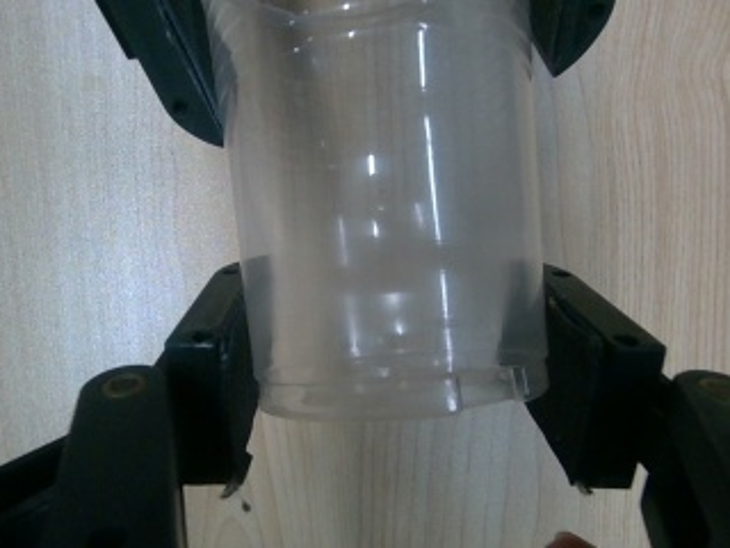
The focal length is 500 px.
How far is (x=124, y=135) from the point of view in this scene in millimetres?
151

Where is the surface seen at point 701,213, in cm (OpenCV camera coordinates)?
(12.2, -2.2, 18.5)

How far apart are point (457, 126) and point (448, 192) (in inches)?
0.40

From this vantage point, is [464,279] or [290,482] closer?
[464,279]

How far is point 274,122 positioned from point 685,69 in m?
0.17

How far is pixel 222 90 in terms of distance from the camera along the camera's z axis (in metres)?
0.08

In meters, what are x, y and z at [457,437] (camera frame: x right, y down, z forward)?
(0.033, 0.059, 0.181)

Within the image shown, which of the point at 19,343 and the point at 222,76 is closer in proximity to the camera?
the point at 222,76

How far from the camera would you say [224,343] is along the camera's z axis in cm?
7.1

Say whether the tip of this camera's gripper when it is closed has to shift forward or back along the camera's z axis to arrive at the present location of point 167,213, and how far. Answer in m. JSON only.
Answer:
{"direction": "forward", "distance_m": 0.044}

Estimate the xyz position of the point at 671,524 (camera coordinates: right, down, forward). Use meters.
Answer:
(0.040, 0.033, 0.067)

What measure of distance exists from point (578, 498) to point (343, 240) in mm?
169

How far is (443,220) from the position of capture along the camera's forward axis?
76 mm

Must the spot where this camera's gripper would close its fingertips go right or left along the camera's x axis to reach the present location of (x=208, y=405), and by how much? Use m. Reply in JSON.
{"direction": "left", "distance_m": 0.026}

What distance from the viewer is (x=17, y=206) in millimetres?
149

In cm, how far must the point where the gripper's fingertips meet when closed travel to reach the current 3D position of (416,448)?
8.7

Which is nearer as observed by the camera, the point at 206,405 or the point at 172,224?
the point at 206,405

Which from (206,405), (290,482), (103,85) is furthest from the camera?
(290,482)

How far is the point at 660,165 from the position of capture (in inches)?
7.10

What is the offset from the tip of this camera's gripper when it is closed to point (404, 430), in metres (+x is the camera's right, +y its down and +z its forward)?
(0.011, 0.047, 0.065)

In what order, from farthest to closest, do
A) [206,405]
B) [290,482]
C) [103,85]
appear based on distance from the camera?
[290,482] → [103,85] → [206,405]

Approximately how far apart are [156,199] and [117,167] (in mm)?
15

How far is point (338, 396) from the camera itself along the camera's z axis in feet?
0.25

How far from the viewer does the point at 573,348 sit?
0.260 ft

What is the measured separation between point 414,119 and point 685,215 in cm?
15.4

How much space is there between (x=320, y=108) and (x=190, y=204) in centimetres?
9.5

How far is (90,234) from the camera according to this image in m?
0.15
